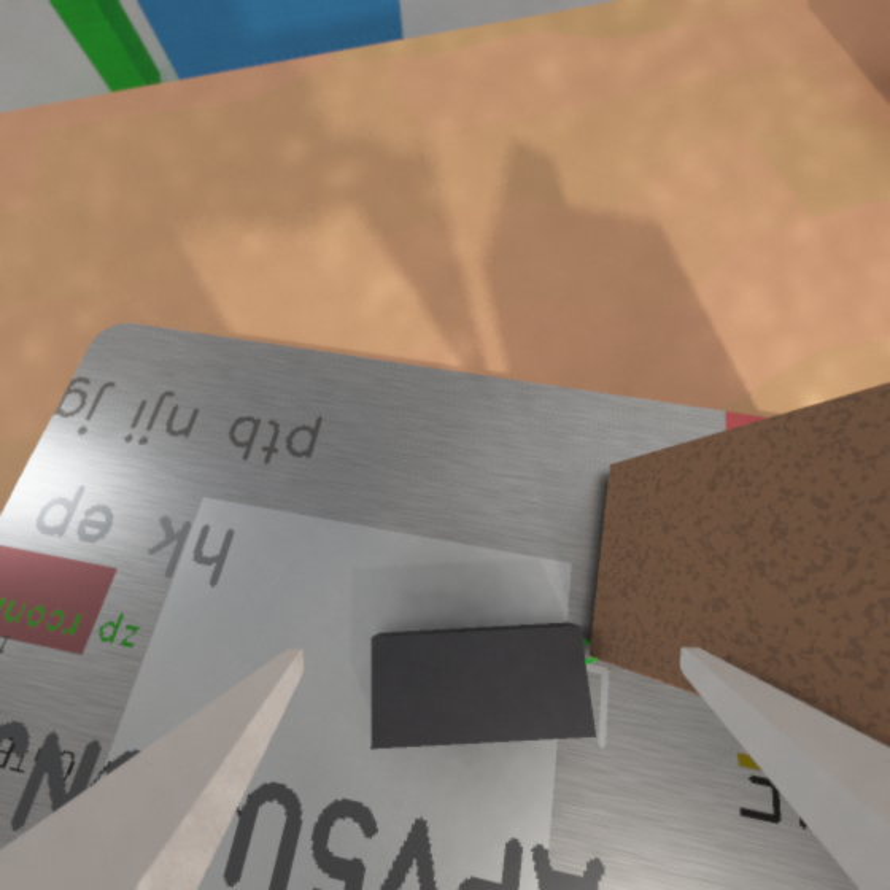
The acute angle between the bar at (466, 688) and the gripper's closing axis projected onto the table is 3°.
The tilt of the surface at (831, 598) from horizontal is 70°.
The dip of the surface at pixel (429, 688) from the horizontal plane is 0°.
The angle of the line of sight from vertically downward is 19°.
